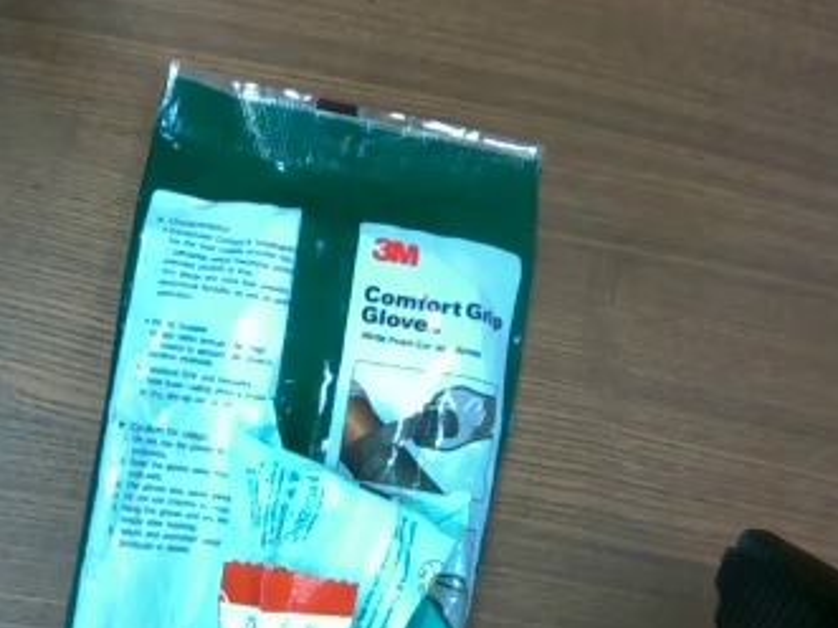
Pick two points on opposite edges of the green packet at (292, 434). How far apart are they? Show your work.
Real span: about 12.6 cm
Opposite edges: (108, 403), (495, 469)
Apparent span = sqrt((495 - 108)^2 + (469 - 403)^2) = 393 px
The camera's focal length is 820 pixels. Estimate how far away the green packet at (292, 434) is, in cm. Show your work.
Distance from the camera = focal length * real span / apparent span = 820 * 12.6 / 393 = 26.3 cm
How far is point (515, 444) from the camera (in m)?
0.285
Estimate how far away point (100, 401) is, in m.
0.270
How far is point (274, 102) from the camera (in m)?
0.293
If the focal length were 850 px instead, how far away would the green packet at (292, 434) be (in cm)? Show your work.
Distance from the camera = focal length * real span / apparent span = 850 * 12.6 / 393 = 27.3 cm
